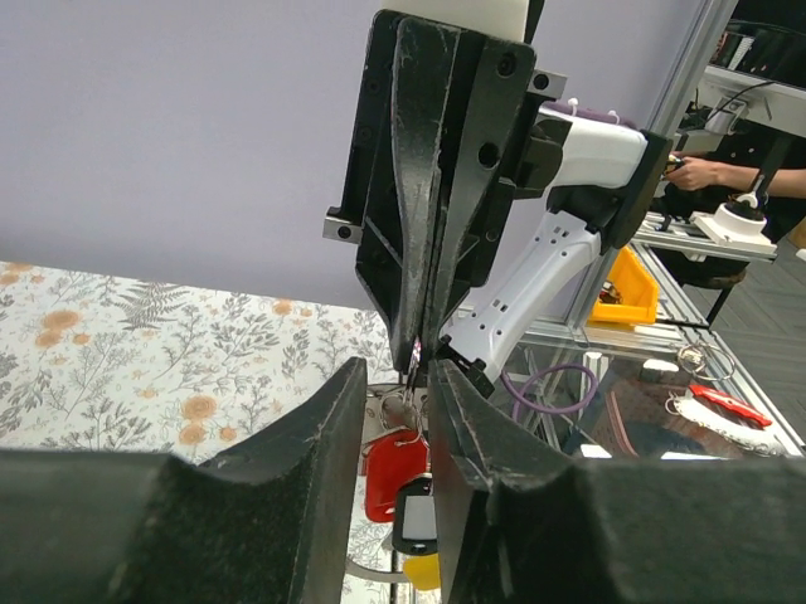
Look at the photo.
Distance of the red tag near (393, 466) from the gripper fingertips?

39 mm away.

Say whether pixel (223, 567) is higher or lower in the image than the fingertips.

Pixel (223, 567) is lower in the image.

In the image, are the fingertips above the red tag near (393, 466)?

Yes.

